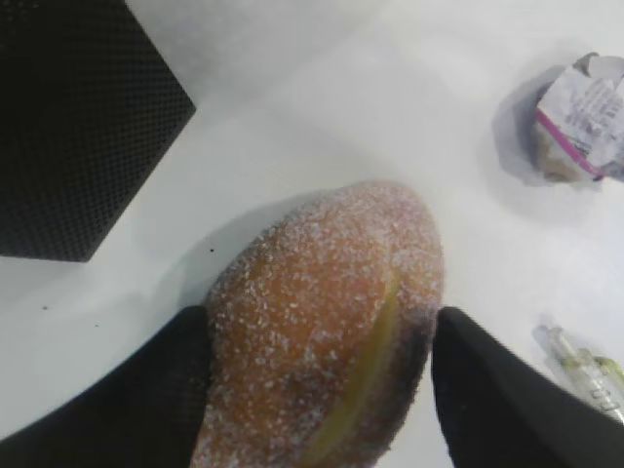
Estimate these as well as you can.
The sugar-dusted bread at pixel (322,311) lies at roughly 107 mm from the camera.
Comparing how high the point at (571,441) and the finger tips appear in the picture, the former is lower.
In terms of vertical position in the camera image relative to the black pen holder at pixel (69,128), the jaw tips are further down.
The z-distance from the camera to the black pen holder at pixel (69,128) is 125 mm.
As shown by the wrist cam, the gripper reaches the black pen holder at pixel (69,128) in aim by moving up.
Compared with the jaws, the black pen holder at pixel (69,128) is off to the left.
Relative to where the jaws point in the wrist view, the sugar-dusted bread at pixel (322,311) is 15 mm up.
